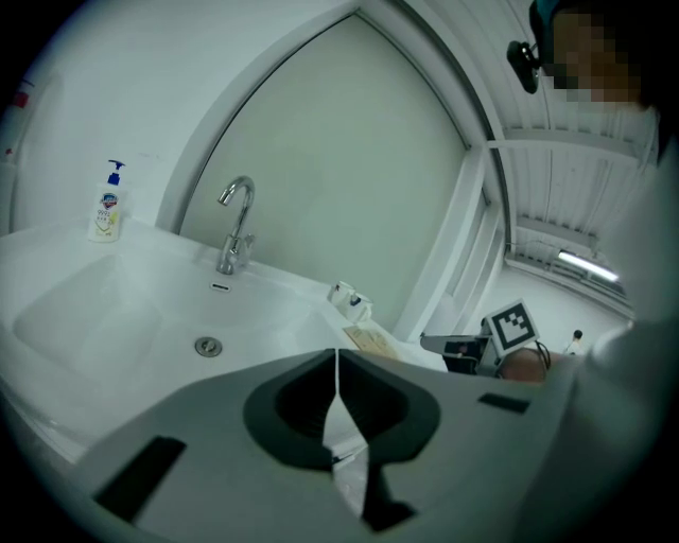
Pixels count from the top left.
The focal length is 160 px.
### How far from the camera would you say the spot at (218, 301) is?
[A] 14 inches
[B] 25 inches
[A] 14 inches

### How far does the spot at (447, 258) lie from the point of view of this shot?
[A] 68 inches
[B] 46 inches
[B] 46 inches

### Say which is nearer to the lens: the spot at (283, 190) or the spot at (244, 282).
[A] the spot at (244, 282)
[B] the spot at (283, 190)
[A] the spot at (244, 282)

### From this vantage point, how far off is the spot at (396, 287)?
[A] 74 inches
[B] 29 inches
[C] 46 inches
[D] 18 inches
[C] 46 inches

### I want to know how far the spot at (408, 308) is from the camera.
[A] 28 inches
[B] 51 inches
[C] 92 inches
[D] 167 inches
[B] 51 inches

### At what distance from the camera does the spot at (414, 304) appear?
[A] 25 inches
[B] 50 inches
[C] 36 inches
[B] 50 inches

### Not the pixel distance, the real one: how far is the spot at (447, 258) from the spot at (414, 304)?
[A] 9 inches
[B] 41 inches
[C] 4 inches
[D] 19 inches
[D] 19 inches

